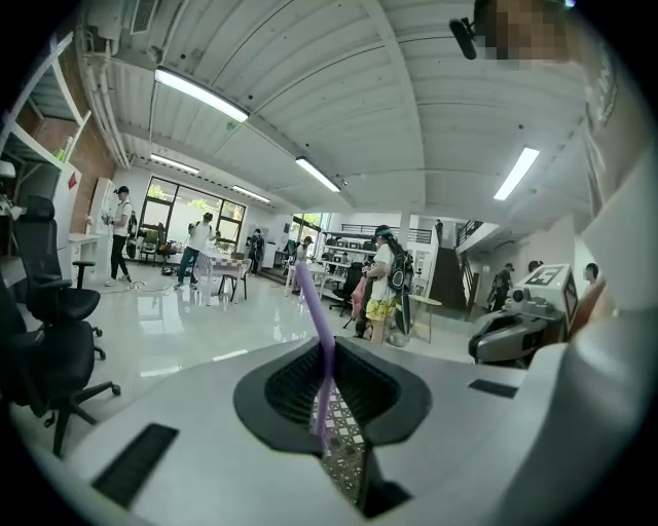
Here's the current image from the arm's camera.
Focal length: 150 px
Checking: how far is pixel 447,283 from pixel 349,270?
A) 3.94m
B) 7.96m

A

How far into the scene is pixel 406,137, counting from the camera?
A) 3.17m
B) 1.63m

B

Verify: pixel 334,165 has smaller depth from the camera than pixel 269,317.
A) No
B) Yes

A

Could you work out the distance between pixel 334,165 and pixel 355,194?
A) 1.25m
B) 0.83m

A

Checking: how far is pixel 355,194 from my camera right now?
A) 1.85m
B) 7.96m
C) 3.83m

C

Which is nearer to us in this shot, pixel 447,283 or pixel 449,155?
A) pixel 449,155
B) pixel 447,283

A

